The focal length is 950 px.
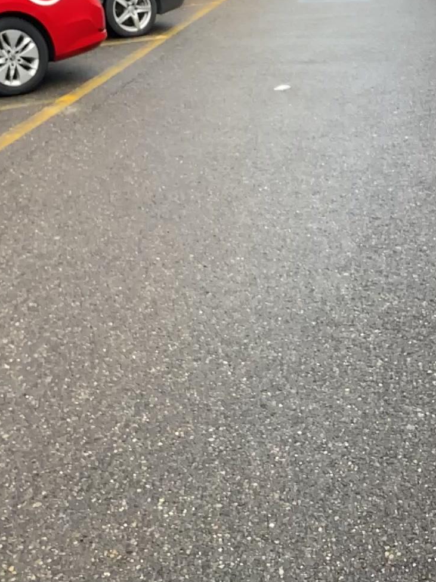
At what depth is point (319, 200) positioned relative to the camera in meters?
4.74

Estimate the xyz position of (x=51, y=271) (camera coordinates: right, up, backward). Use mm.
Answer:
(-707, 83, -4107)

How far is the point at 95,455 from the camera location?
9.26ft

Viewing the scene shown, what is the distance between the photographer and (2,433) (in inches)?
117

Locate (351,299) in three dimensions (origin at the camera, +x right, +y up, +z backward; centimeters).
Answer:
(52, -3, -373)

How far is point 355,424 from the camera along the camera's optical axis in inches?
114

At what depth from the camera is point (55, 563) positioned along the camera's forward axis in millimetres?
2400

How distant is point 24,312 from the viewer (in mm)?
3762

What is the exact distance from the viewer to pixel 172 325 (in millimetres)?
3580

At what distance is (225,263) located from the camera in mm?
4096

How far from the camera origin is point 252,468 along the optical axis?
272cm
